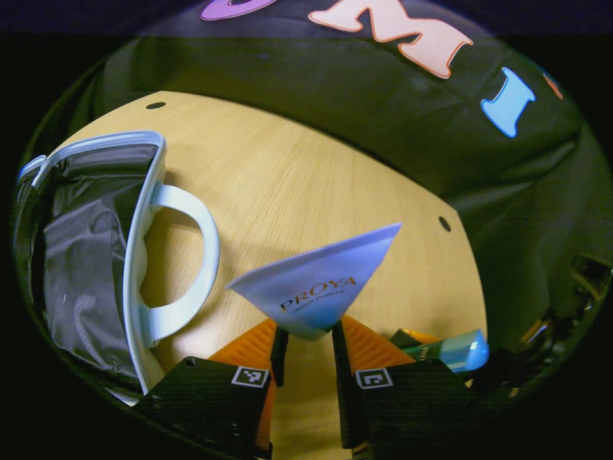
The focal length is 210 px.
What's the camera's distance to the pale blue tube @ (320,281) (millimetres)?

81 millimetres

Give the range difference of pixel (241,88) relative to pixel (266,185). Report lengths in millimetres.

97 millimetres

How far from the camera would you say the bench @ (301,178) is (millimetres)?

329 millimetres

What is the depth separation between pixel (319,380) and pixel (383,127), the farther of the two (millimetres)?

254 millimetres

